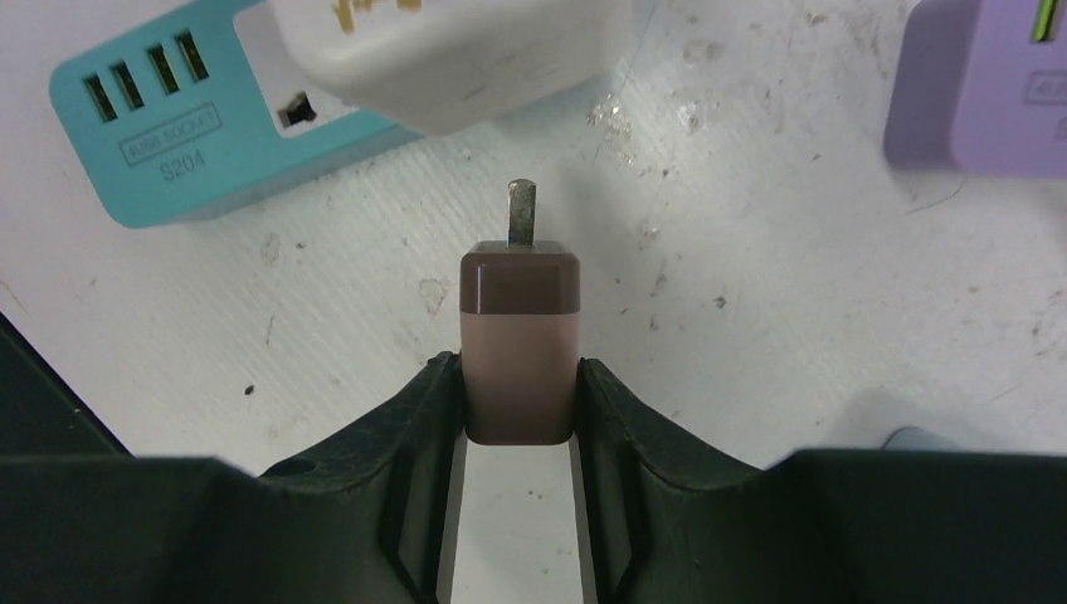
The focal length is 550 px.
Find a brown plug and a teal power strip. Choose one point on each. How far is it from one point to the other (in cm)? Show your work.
Brown plug: pixel (520, 286), depth ≈ 11.4 cm
Teal power strip: pixel (186, 154), depth ≈ 15.3 cm
Difference in the image plane ≈ 10.2 cm
Depth difference = 15.3 - 11.4 = 3.9 cm
Total distance = sqrt(difference in the image plane^2 + depth difference^2) = sqrt(10.2^2 + 3.9^2) = 10.9 cm
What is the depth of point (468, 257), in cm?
11.8
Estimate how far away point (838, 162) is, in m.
0.162
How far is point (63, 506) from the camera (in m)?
0.031
